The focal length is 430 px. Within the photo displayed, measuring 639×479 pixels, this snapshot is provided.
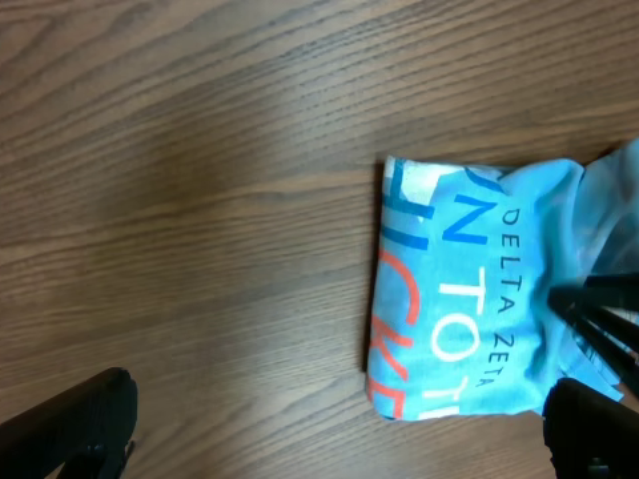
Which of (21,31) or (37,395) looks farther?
(37,395)

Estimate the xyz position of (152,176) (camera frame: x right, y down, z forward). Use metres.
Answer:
(-0.108, -0.041, 0.287)

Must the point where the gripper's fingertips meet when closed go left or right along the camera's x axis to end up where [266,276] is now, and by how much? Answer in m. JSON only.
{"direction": "left", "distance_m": 0.042}

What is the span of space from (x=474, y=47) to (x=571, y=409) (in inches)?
10.50

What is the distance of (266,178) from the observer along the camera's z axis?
0.295m

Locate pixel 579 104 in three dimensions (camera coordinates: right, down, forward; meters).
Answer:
(0.191, -0.099, 0.305)

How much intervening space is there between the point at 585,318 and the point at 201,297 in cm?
25.3

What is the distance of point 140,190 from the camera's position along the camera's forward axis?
28.8cm

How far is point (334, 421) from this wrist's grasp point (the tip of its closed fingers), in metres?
0.285

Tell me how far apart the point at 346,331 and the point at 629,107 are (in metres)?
0.273

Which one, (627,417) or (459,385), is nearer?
(627,417)

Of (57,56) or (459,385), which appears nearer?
(57,56)

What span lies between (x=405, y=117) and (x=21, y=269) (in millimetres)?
275

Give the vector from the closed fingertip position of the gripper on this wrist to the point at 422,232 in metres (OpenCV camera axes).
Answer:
(0.061, -0.039, 0.177)

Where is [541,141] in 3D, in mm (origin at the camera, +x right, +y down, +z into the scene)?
(164, -72, 309)

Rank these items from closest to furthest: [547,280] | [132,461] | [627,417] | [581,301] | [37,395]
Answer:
[627,417], [581,301], [547,280], [37,395], [132,461]

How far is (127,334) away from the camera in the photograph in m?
0.314

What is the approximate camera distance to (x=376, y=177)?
0.303m

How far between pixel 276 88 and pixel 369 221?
11.0cm

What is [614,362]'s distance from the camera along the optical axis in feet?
0.774

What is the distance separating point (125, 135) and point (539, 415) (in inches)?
16.05

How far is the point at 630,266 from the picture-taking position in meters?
0.284

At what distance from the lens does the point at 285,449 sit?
357 millimetres

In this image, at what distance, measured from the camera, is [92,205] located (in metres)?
0.288

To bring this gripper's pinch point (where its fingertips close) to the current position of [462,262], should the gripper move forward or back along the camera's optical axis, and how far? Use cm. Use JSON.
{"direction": "forward", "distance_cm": 18.4}

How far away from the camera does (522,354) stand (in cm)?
30.0

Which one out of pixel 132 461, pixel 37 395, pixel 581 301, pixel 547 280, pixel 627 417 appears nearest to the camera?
pixel 627 417
